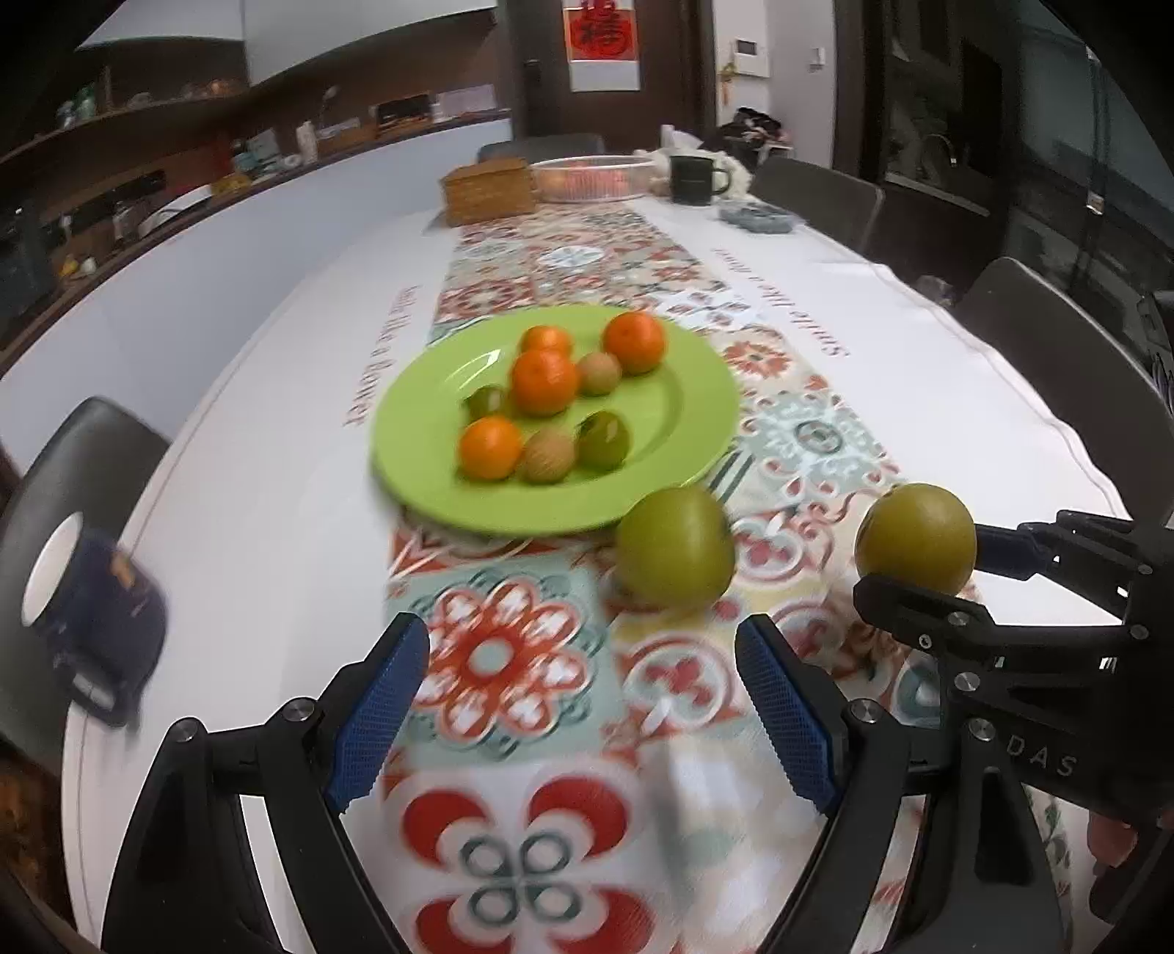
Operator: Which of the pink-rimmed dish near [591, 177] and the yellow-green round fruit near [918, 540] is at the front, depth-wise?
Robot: The yellow-green round fruit
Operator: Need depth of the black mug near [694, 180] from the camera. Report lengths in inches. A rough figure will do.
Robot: 26 inches
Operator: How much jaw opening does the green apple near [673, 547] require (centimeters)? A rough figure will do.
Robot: 5 centimeters
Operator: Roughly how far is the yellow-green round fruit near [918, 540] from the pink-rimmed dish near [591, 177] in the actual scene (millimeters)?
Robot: 847 millimeters
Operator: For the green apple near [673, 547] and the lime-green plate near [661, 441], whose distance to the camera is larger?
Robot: The lime-green plate
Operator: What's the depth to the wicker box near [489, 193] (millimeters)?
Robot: 654 millimeters
